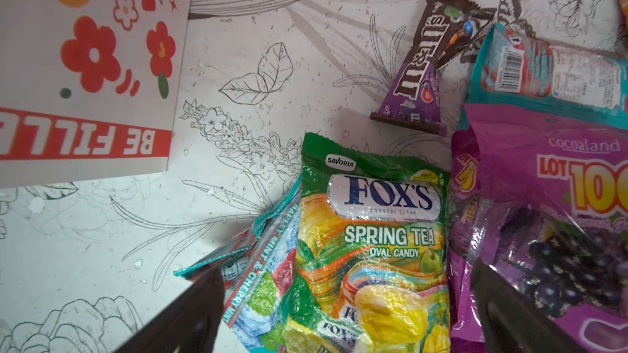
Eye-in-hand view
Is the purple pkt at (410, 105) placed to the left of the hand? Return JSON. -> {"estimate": false}
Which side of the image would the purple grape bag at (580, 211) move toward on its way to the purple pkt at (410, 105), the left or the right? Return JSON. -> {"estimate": "left"}
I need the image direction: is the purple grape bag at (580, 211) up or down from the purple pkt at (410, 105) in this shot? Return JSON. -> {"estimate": "down"}
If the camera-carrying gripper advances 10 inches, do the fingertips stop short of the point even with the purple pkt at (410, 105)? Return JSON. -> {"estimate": false}
